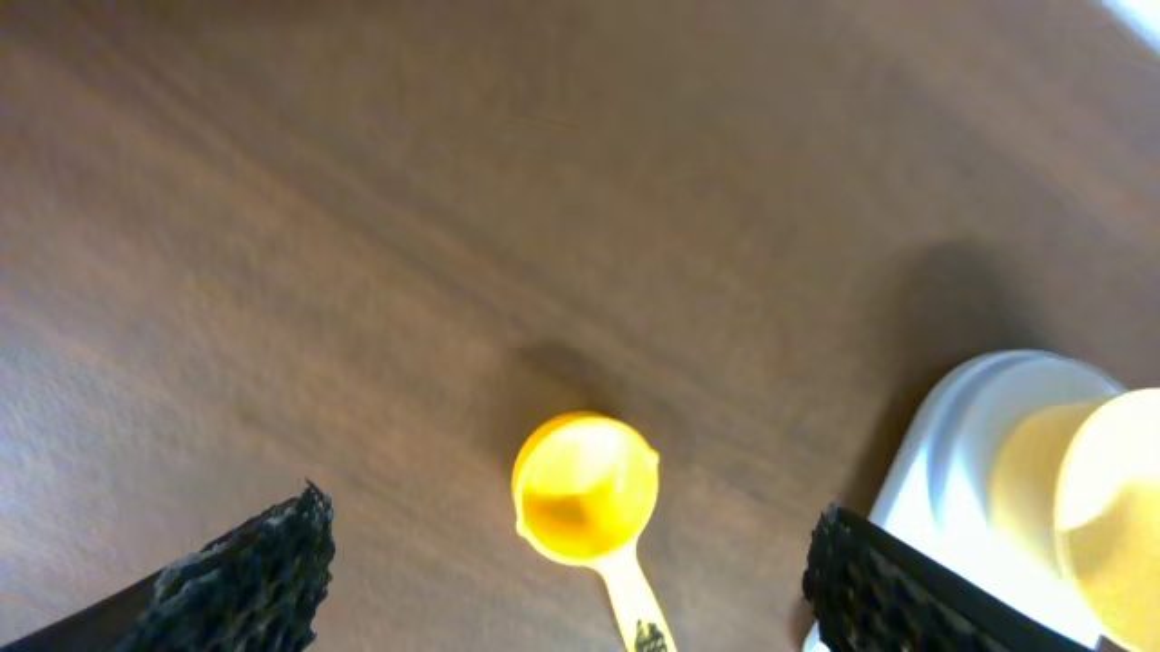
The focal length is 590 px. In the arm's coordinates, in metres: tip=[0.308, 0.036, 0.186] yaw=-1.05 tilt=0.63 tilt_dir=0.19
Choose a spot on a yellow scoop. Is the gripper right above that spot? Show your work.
Yellow scoop: pixel (584, 488)
Spot straight below the gripper: (485, 450)
Error right in the image ≈ 0.046 m
Error up in the image ≈ -0.017 m
Image right, in the arm's axes = (cos(yaw), sin(yaw)) = (cos(-1.05), sin(-1.05)) = (0.498, -0.867)
Image up, in the arm's axes = (-sin(yaw), cos(yaw)) = (0.867, 0.498)
Move = error right × image right + error up × image up = 0.046 × (0.498, -0.867) + (-0.017) × (0.867, 0.498) = (0.008, -0.048) m
Target = tip + move = (0.308, 0.036) + (0.008, -0.048) = (0.316, -0.012) m
Length of the move = √(0.008² + (-0.048)²) = 0.049 m
Lined up (within 0.02 m)? 0.049 ≥ 0.02, so no
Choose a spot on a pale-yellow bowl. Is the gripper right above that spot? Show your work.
Pale-yellow bowl: pixel (1115, 498)
Spot straight below the gripper: (485, 450)
Error right in the image ≈ 0.331 m
Error up in the image ≈ -0.026 m
Image right, in the arm's axes = (cos(yaw), sin(yaw)) = (cos(-1.05), sin(-1.05)) = (0.498, -0.867)
Image up, in the arm's axes = (-sin(yaw), cos(yaw)) = (0.867, 0.498)
Move = error right × image right + error up × image up = 0.331 × (0.498, -0.867) + (-0.026) × (0.867, 0.498) = (0.142, -0.300) m
Target = tip + move = (0.308, 0.036) + (0.142, -0.300) = (0.450, -0.264) m
Length of the move = √(0.142² + (-0.300)²) = 0.332 m
Lined up (within 0.02 m)? 0.332 ≥ 0.02, so no
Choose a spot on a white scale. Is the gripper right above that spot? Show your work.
White scale: pixel (970, 455)
Spot straight below the gripper: (485, 450)
Error right in the image ≈ 0.245 m
Error up in the image ≈ -0.003 m
Image right, in the arm's axes = (cos(yaw), sin(yaw)) = (cos(-1.05), sin(-1.05)) = (0.498, -0.867)
Image up, in the arm's axes = (-sin(yaw), cos(yaw)) = (0.867, 0.498)
Move = error right × image right + error up × image up = 0.245 × (0.498, -0.867) + (-0.003) × (0.867, 0.498) = (0.119, -0.214) m
Target = tip + move = (0.308, 0.036) + (0.119, -0.214) = (0.427, -0.178) m
Length of the move = √(0.119² + (-0.214)²) = 0.245 m
Lined up (within 0.02 m)? 0.245 ≥ 0.02, so no
